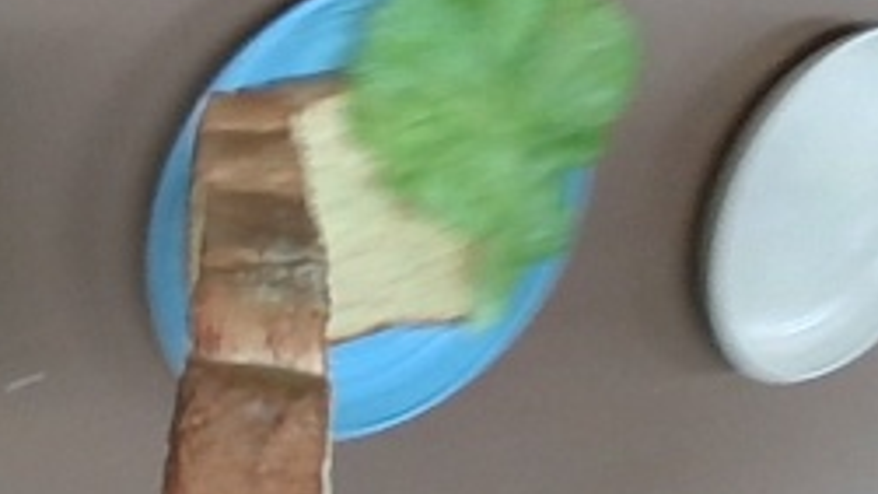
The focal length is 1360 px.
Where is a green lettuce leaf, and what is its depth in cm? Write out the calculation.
Position in the image: (494, 78)
Edge pixels: (396, 188), (624, 14)
Span in the image = sqrt((624 - 396)**2 + (188 - 14)**2) = 287 px
Real span ~ 12.1 cm
Depth = focal length * real span / span in the image = 1360 * 12.1 / 287 = 57.3 cm
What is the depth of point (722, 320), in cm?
67.8
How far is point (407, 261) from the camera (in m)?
0.555
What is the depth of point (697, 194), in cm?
66.5
